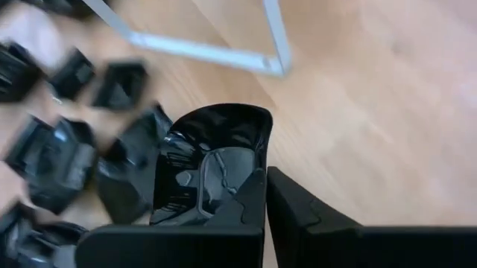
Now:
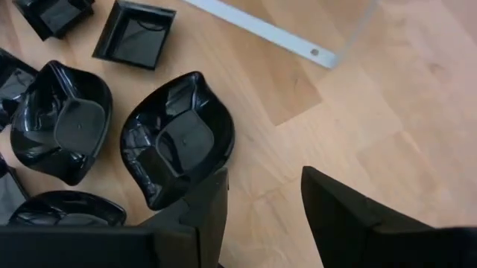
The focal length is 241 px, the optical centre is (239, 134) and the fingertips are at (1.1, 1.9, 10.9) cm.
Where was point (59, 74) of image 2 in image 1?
[66, 126]
